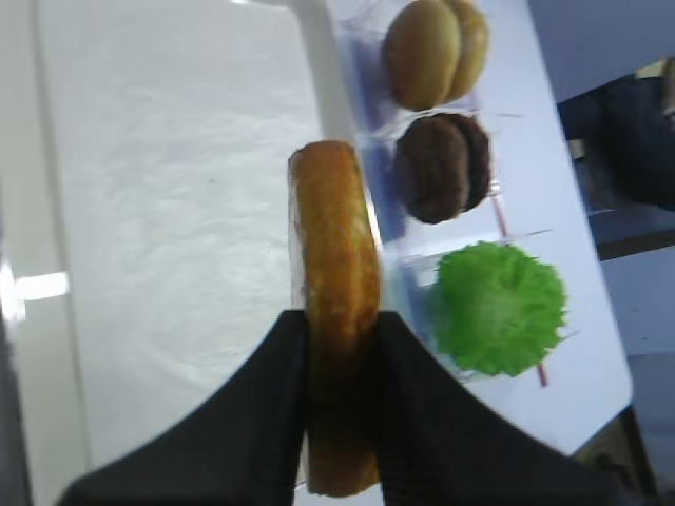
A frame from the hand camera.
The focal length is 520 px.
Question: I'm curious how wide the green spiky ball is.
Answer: 4.2 inches

